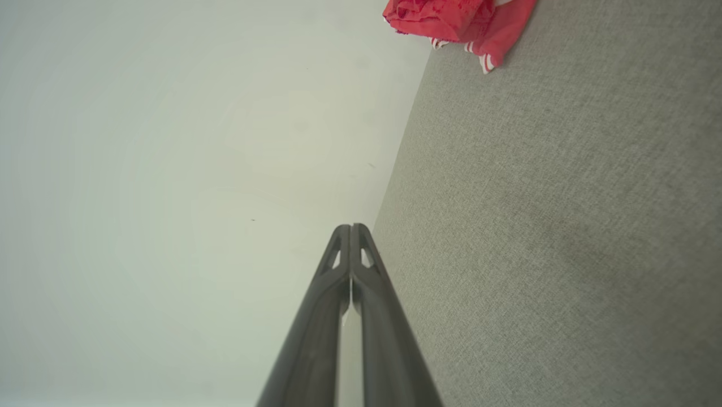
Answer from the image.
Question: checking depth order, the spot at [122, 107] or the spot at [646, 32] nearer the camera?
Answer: spot at [646, 32]

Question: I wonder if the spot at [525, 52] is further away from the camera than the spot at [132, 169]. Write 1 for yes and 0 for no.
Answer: 0

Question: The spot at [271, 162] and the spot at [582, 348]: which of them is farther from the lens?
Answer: spot at [271, 162]

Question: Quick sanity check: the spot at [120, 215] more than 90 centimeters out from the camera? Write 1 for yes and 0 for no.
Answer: 0

